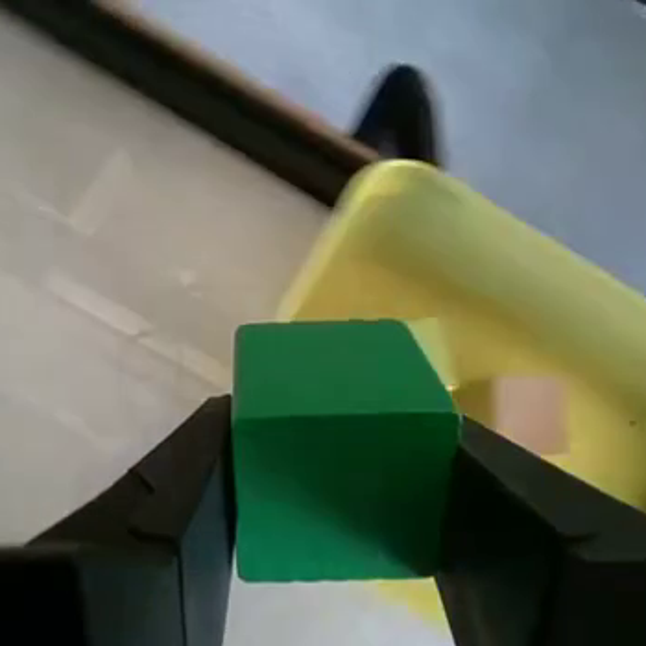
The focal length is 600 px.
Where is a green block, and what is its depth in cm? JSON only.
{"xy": [336, 443], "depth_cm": 8.2}
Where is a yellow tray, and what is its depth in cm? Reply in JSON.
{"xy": [593, 351], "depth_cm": 23.4}
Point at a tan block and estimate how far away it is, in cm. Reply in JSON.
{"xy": [528, 410], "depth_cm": 22.3}
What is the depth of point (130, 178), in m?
0.258
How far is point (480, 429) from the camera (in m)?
0.091
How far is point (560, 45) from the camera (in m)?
1.333
